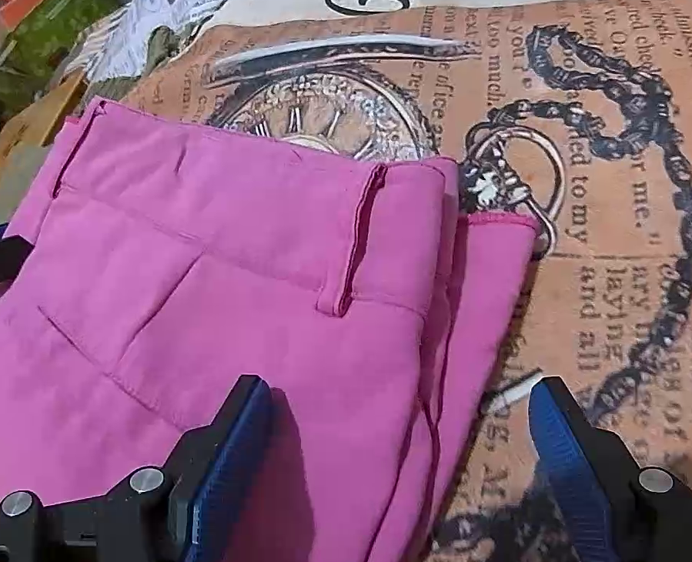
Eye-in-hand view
**Question:** How far apart, point to point, are the green box near 42,19 and the pink pants near 228,311 in millimeters? Digits only.
**Answer:** 1635

**Question:** How far apart, point to point, are the surface at 508,136 and the surface at 489,301 in millimeters? Digits only.
**Answer:** 74

**Question:** How far apart, point to point, are the surface at 306,221 and the surface at 246,247 in millimeters? Digits only.
**Answer:** 21

**Question:** How far apart, point to point, are the surface at 228,490 and the surface at 676,78 in millimeters? Digits only.
**Answer:** 199

**Question:** Is it the pink pants near 228,311 or the green box near 42,19 that's farther from the camera?
**Answer:** green box

